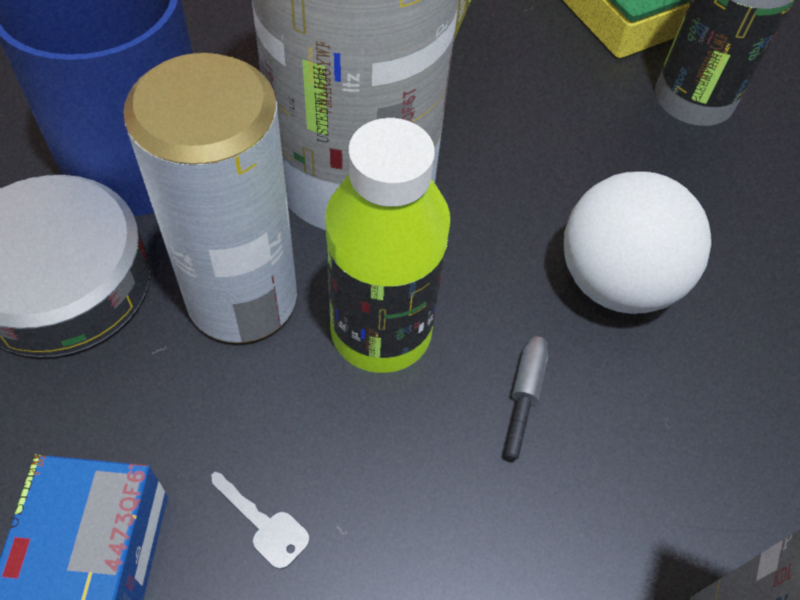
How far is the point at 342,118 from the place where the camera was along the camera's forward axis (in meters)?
0.353

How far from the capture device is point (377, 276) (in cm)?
31.4

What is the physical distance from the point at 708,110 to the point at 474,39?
14.6cm

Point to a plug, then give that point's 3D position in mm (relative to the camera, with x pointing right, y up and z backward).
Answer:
[526, 391], at (57, -41, -368)

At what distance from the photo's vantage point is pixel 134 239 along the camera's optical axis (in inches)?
14.85

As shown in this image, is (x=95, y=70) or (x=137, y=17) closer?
(x=95, y=70)

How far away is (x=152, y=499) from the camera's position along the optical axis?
1.063ft

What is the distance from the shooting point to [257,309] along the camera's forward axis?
363mm

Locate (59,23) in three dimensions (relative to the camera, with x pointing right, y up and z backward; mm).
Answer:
(-166, 135, -399)

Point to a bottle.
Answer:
[385,247]

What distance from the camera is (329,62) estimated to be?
1.074 feet

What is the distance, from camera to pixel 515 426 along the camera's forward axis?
363 mm

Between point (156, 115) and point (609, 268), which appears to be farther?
point (609, 268)

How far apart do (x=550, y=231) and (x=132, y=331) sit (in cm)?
21.7

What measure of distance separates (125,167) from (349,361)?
0.142 m

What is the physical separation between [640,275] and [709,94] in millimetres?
157

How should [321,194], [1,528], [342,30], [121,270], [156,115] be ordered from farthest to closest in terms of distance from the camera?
[321,194] > [121,270] > [1,528] > [342,30] > [156,115]

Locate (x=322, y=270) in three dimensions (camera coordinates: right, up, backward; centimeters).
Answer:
(-3.9, 1.5, -41.2)

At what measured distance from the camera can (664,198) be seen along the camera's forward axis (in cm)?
36.0
